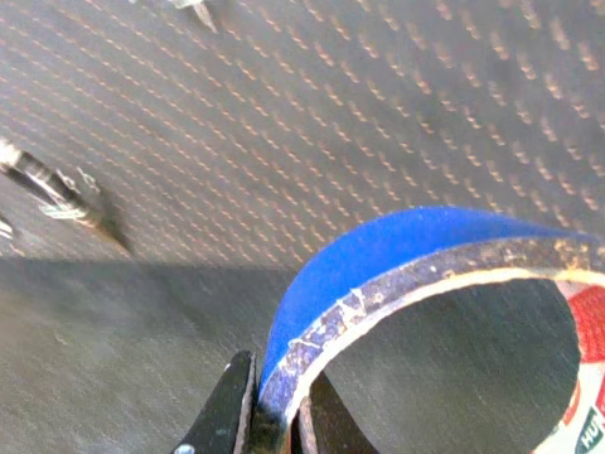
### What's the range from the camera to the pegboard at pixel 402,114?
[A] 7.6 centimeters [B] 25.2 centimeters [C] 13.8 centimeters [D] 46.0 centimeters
[B] 25.2 centimeters

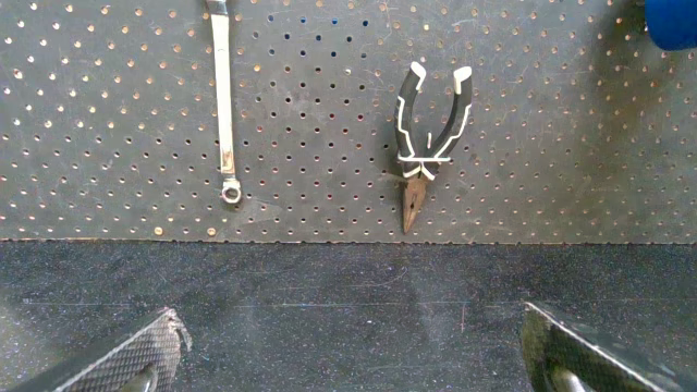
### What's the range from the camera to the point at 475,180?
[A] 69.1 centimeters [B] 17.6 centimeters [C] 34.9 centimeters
[C] 34.9 centimeters

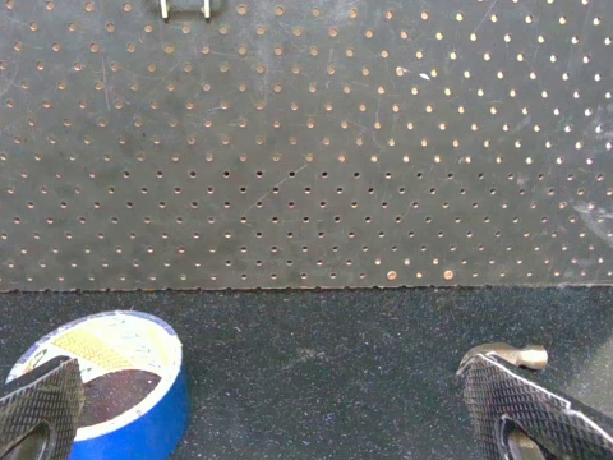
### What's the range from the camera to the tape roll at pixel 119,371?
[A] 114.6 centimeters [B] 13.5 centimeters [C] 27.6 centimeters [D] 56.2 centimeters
[C] 27.6 centimeters

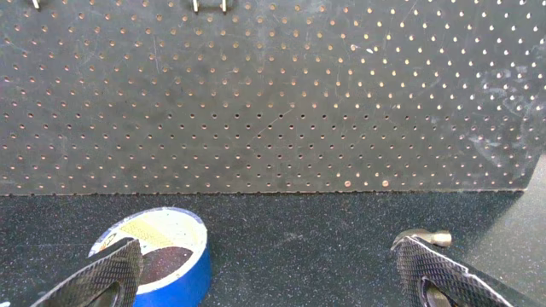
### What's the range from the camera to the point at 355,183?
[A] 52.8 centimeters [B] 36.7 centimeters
[B] 36.7 centimeters

